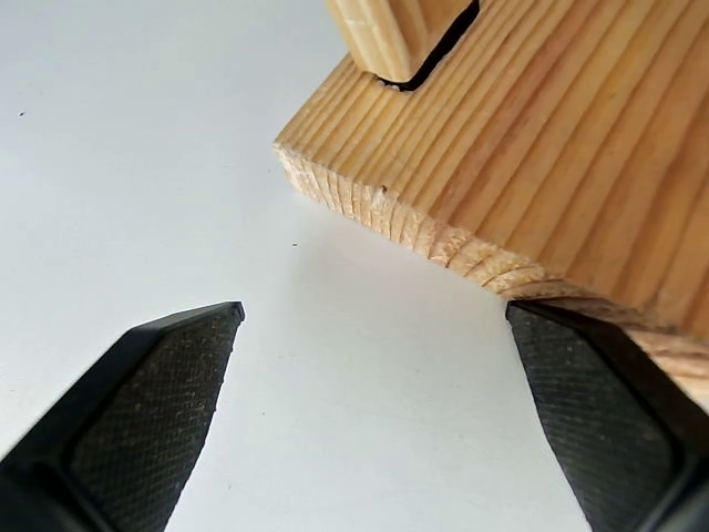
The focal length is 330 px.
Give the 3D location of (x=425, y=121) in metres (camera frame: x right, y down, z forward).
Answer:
(0.018, -0.049, 0.098)

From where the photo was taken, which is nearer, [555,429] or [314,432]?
[555,429]

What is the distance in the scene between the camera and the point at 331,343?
4.09 inches

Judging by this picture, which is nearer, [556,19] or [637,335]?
[637,335]

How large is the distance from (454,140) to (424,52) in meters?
0.028

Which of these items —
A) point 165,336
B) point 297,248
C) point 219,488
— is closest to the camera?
point 165,336

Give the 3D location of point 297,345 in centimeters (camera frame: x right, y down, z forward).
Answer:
(-2.1, 1.8, 10.5)

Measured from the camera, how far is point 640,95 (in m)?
0.086

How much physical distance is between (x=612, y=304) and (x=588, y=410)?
25 millimetres

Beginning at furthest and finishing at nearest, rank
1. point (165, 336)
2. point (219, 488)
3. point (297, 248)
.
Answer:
point (297, 248), point (219, 488), point (165, 336)

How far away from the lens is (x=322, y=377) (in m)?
0.100

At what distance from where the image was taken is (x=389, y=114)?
10.3 cm

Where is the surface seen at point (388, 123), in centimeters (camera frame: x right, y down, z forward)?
(0.7, -5.0, 10.2)

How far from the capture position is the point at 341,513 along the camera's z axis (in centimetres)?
8.7

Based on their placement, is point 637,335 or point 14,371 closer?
point 637,335

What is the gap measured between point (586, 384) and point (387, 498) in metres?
0.056

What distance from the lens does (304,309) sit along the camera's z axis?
10.9 centimetres

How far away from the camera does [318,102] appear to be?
0.112m

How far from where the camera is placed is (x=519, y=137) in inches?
3.53

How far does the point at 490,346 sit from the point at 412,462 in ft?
0.125

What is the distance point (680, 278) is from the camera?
0.230 feet

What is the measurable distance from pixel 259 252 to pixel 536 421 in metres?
0.100

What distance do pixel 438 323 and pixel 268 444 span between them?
0.197 feet
